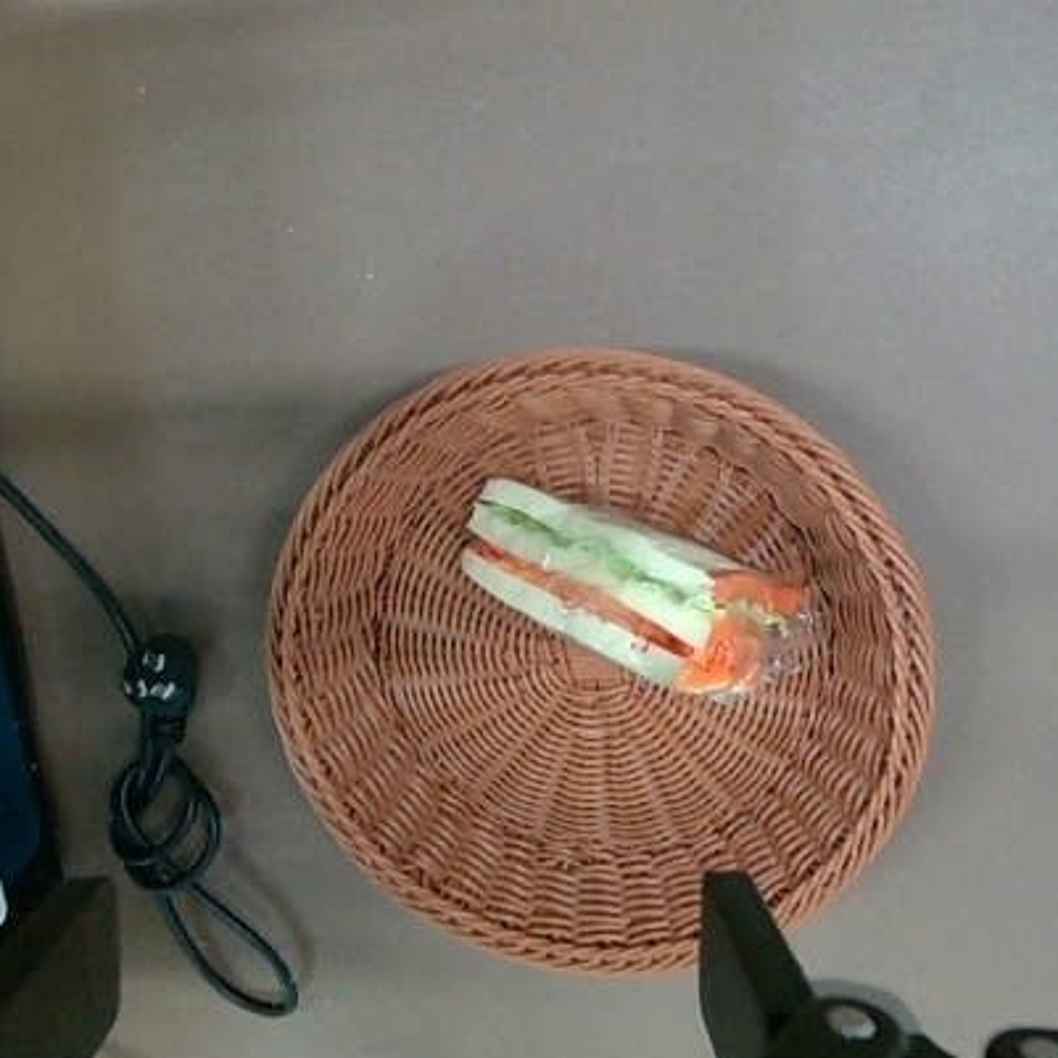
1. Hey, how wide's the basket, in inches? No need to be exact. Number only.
11
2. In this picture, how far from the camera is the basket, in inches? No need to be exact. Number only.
19
